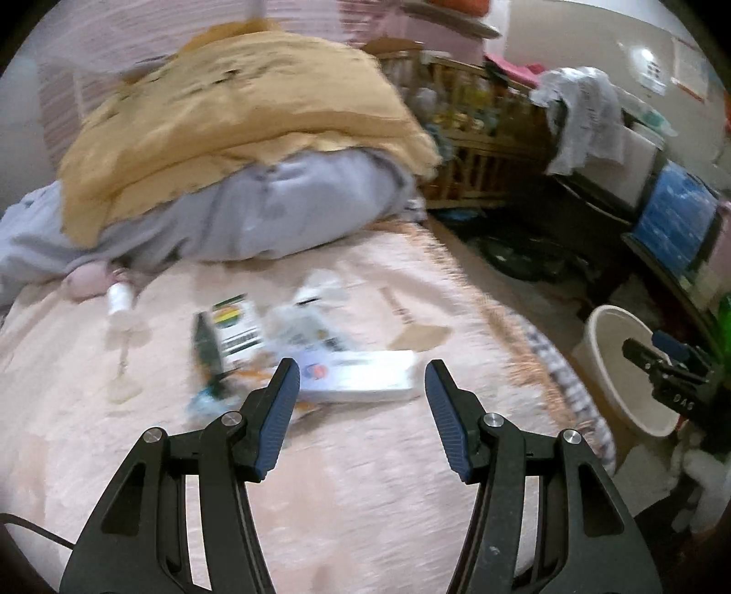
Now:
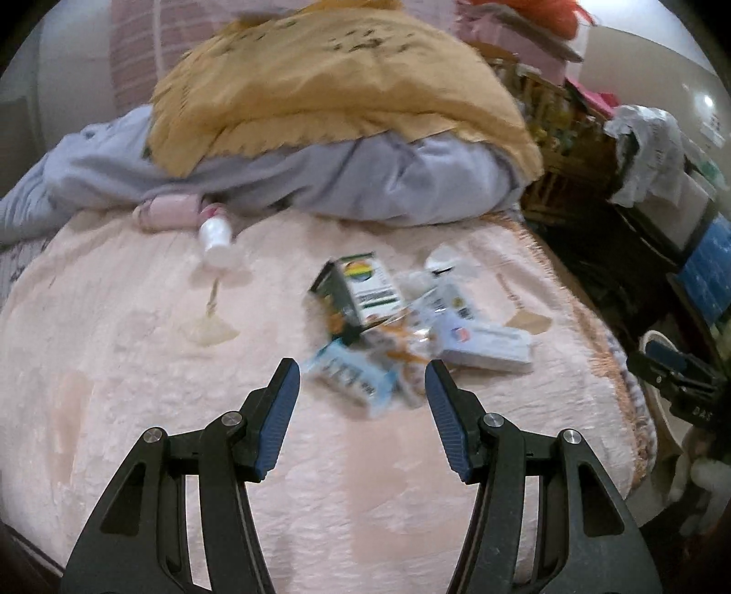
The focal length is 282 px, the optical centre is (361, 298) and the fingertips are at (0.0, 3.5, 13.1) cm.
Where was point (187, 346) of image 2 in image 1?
[107, 405]
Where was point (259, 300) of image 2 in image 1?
[157, 356]
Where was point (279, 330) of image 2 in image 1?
[171, 382]
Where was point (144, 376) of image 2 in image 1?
[81, 435]
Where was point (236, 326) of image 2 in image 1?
[141, 383]
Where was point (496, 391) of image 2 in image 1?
[371, 425]
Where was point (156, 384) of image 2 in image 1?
[89, 441]
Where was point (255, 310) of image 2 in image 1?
[154, 365]
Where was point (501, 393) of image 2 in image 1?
[376, 426]
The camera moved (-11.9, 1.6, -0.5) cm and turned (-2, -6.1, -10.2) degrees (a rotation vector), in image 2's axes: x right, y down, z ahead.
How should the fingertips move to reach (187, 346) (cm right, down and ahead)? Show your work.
Same point in image 1: (107, 405)
Lens distortion: too large to triangulate
Depth ≈ 26.4 cm
Right of the camera ≈ -19.1 cm
Down from the camera ≈ 5.3 cm
Offset = (right, down, depth) - fingertips = (-19.1, 5.3, 26.4) - (0.0, 3.5, 13.1) = (-19.1, 1.8, 13.3) cm
Between the fingers? no
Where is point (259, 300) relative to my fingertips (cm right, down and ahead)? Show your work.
Same point in image 1: (157, 356)
Lens distortion: too large to triangulate
Depth ≈ 32.2 cm
Right of the camera ≈ -12.2 cm
Down from the camera ≈ 0.3 cm
Offset = (right, down, depth) - fingertips = (-12.2, 0.3, 32.2) - (0.0, 3.5, 13.1) = (-12.2, -3.2, 19.1) cm
Between the fingers? no
